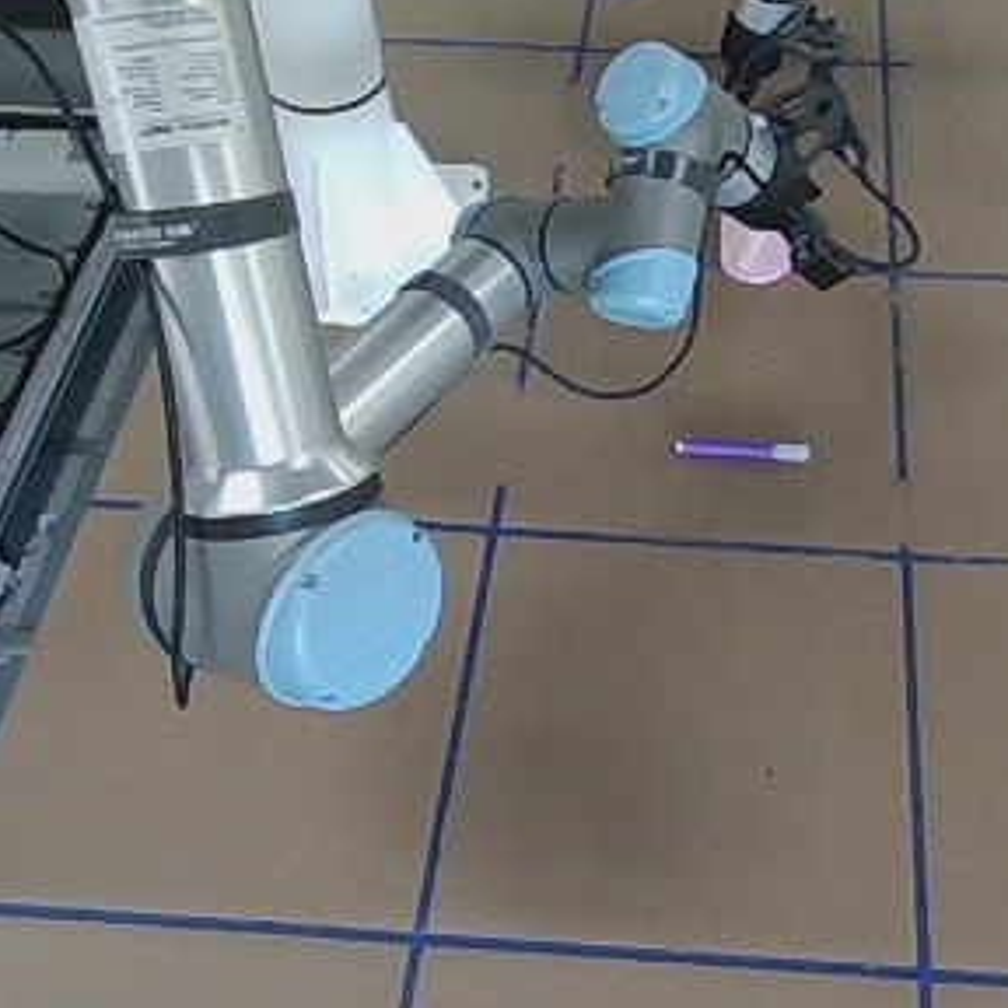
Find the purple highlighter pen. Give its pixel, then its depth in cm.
(726, 449), 130.7 cm
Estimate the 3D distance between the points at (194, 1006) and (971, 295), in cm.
106.4
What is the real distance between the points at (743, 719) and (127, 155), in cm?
69.2
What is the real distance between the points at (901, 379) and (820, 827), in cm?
52.9
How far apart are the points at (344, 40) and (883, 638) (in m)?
0.759
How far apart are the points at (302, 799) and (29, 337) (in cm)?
169.2
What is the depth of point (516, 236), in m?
1.006
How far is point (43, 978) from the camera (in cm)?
100.7
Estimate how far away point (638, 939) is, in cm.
102.6
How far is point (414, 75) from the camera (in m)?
1.692
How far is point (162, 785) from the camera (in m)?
1.103
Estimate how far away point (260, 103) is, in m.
0.647
